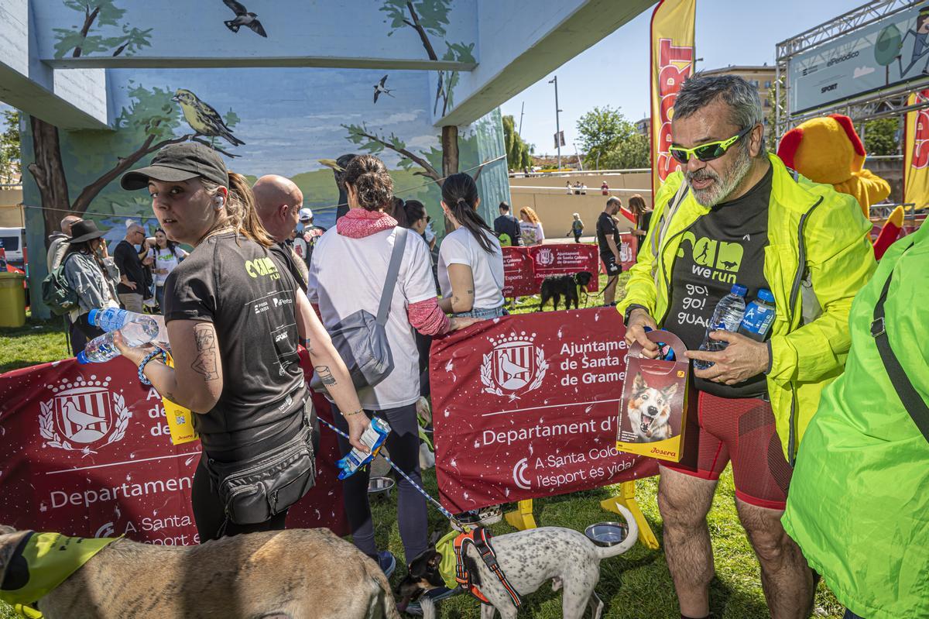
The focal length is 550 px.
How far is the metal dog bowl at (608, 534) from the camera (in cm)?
332.4
